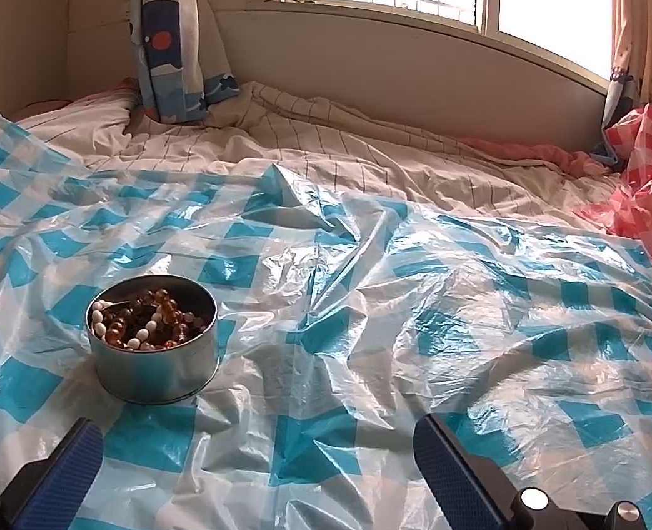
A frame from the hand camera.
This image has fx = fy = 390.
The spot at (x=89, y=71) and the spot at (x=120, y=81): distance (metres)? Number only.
0.232
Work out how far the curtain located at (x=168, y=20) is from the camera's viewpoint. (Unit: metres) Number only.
0.813
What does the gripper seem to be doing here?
Possibly approaching the metal tin
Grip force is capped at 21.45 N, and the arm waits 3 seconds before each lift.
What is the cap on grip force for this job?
The grip force is capped at 21.45 N.
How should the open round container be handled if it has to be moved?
Grip it firmly by the sides and keep it upright so nothing spills out.
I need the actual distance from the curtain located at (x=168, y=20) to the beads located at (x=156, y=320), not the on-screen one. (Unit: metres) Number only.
0.933
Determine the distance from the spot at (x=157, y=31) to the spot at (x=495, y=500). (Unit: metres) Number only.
1.110
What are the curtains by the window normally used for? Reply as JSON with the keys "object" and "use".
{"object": "curtain", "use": "covering a window to block light and give privacy"}
